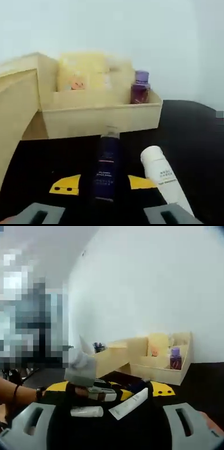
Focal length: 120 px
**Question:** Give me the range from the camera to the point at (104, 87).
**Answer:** I'd say 28.8 cm.

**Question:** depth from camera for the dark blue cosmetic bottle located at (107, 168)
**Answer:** 10.7 cm from the camera.

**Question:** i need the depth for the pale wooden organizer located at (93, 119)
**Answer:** Estimated at 19.6 cm.

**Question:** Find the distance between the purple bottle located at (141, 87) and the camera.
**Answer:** It's roughly 22.5 cm from the lens.

